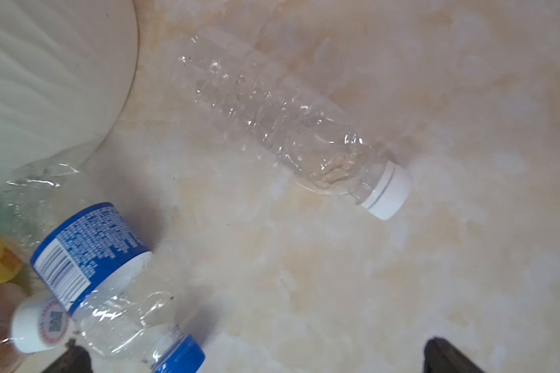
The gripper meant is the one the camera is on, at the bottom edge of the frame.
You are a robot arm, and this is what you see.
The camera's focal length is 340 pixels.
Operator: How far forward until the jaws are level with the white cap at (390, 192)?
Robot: 106 millimetres
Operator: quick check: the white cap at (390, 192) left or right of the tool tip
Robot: Right
